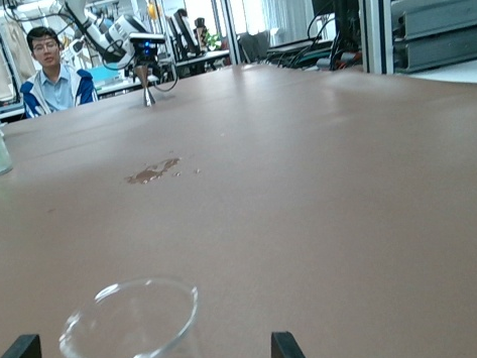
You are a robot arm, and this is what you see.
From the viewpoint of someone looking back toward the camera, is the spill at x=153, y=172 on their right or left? right
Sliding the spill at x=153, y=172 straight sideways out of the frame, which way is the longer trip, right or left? right
